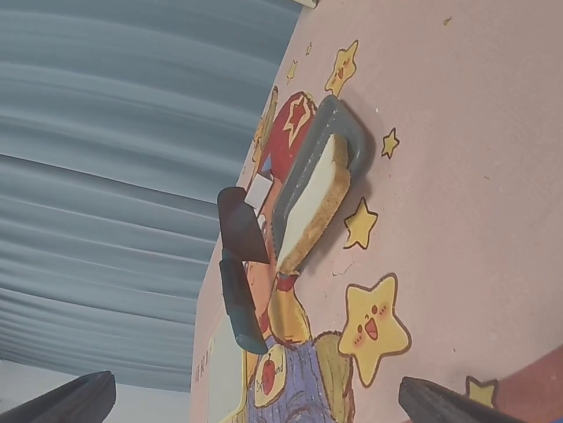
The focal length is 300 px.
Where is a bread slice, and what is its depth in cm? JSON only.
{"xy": [311, 213], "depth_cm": 21.0}
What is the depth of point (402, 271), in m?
0.152
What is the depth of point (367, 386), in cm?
15.7
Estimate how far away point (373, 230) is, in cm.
18.5
